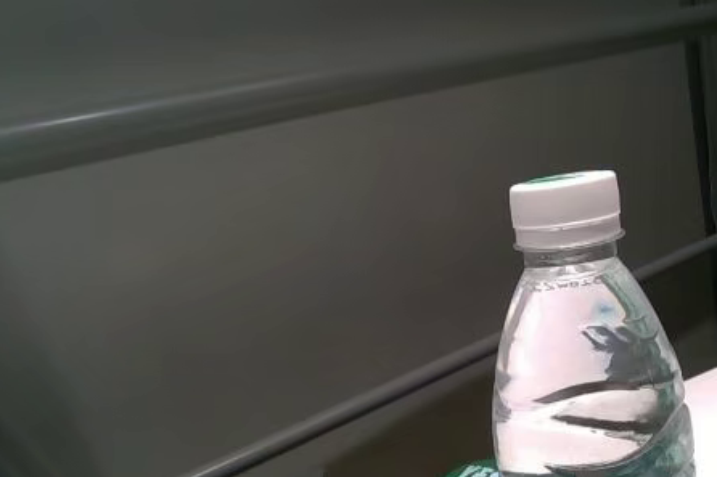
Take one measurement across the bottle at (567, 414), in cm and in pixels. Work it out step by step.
Physical size ≈ 5.6 cm
Opposite edges: (494, 421), (683, 405)
Size in the image = √((683 - 494)² + (421 - 405)²) = 190 px
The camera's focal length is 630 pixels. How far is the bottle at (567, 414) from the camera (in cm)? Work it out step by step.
Depth = focal length × physical size / size in the image = 630 × 5.6 / 190 = 18.6 cm
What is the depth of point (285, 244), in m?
0.86
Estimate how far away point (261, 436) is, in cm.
89.4
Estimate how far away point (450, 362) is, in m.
0.80
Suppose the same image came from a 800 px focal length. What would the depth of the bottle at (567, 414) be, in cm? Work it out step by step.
Depth = focal length × physical size / size in the image = 800 × 5.6 / 190 = 23.6 cm
